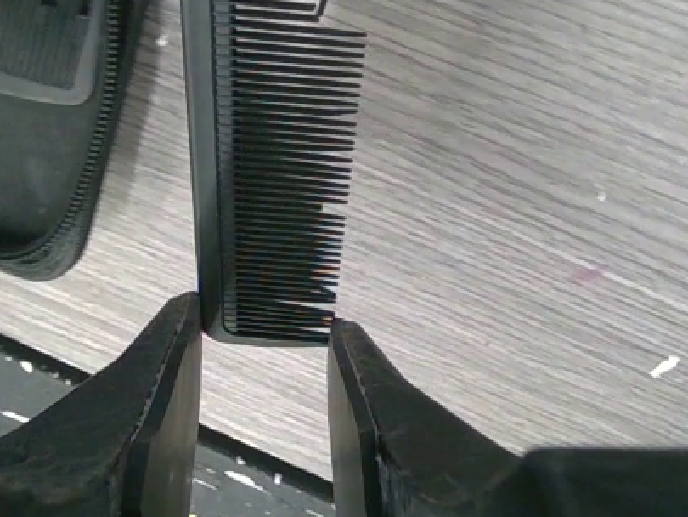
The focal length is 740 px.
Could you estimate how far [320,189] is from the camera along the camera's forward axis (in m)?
0.132

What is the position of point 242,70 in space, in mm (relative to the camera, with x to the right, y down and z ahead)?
(-17, -31, 119)

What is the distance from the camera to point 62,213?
188 millimetres

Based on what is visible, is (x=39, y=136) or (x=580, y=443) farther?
(x=580, y=443)

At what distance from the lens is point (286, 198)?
132mm

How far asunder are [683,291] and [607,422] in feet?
0.158

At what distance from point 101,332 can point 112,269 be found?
0.028 metres

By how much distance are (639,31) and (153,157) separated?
126 mm

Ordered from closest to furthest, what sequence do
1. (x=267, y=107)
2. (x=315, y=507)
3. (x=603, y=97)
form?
1. (x=267, y=107)
2. (x=603, y=97)
3. (x=315, y=507)

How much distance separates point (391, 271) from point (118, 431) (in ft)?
0.427

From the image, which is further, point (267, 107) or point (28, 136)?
point (28, 136)

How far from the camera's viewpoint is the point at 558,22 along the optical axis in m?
0.165

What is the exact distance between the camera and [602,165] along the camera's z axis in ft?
0.588

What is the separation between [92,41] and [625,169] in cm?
13.1

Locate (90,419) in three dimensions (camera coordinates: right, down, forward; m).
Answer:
(-0.031, 0.020, 0.087)

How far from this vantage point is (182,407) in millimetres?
94

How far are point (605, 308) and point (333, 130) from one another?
107 millimetres

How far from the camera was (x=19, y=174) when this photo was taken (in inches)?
7.42

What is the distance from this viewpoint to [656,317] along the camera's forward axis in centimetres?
19.7

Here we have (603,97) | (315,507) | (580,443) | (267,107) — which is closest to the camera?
(267,107)

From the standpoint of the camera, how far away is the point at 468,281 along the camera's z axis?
0.204 m

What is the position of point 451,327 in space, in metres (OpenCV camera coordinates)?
(0.030, 0.020, 0.212)

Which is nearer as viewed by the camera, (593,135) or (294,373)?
(593,135)
